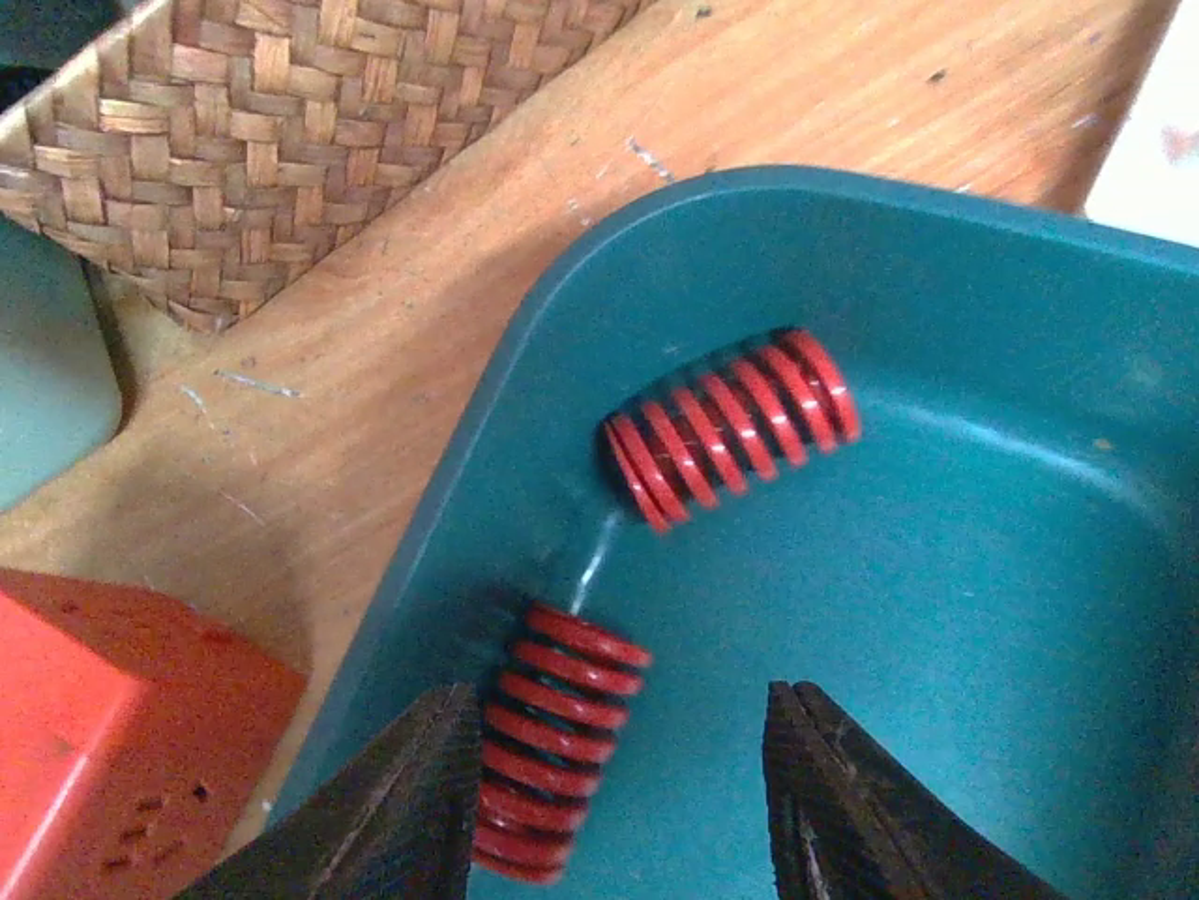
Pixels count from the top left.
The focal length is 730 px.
the large red spring at pixel x=780, y=398 longest dimension: 5.2cm.
the large red spring at pixel x=780, y=398 physical width: 2.5cm.
estimated depth of the teal tray at pixel x=976, y=572: 16.5cm.
the large red spring at pixel x=780, y=398 distance to camera: 16.2cm.
